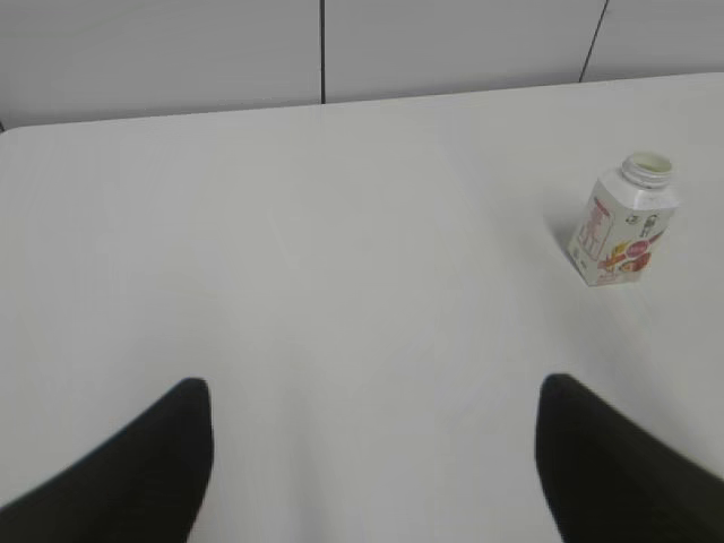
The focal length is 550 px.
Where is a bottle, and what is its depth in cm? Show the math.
Position in the image: (626, 221)
Endpoints: (593, 285), (655, 154)
Size in pixels = sqrt((655 - 593)^2 + (285 - 154)^2) = 145 px
True size ≈ 12.4 cm
Depth = focal length * true size / size in pixels = 550 * 12.4 / 145 = 47.0 cm
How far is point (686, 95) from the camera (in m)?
0.783
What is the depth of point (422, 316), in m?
0.485
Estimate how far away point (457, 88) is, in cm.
77.8
